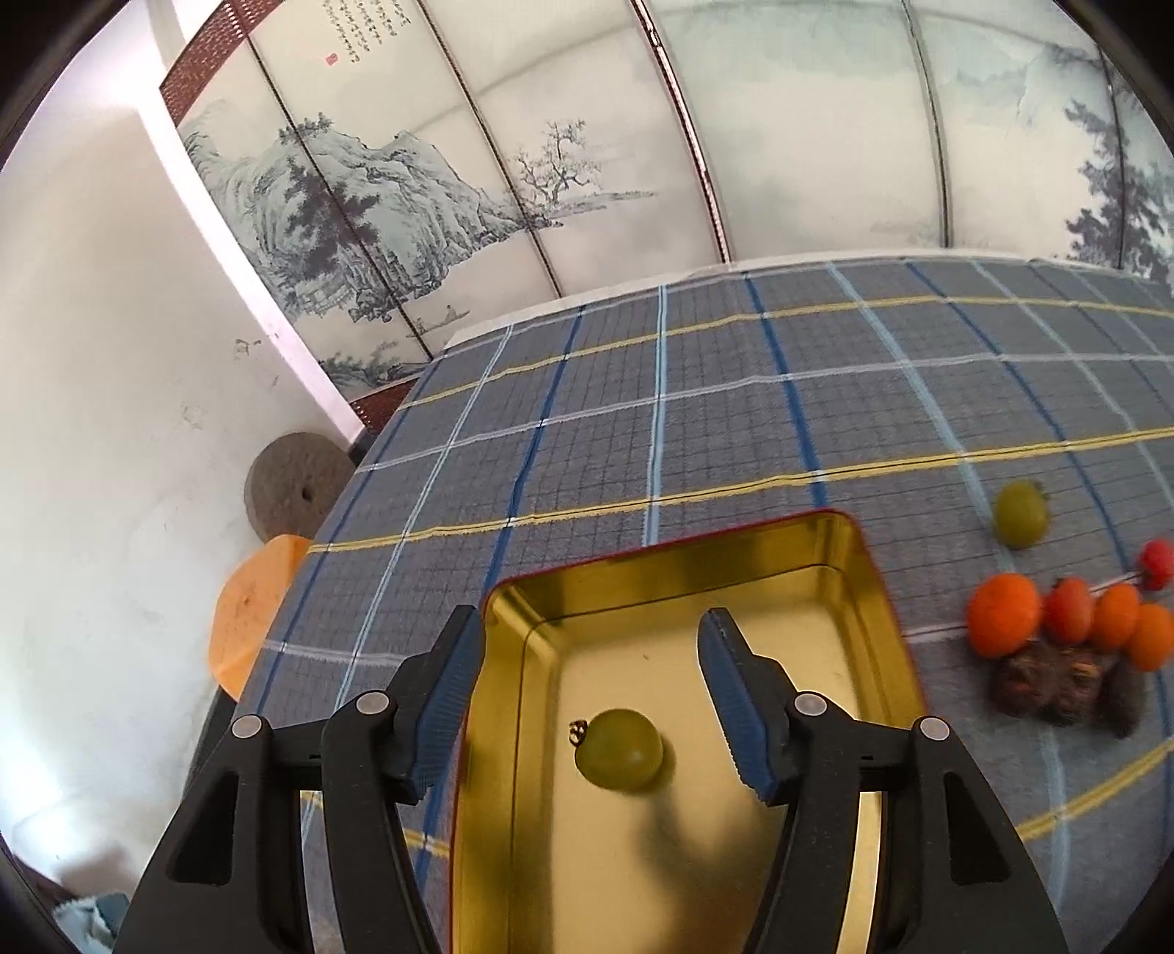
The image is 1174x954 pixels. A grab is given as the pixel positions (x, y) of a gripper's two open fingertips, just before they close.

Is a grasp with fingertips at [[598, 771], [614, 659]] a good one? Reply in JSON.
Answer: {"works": false, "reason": "finger_hits_object"}

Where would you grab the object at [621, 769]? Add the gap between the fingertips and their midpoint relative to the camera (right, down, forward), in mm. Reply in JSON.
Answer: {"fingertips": [[607, 814], [616, 697]], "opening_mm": 57, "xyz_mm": [10, 115, 180]}

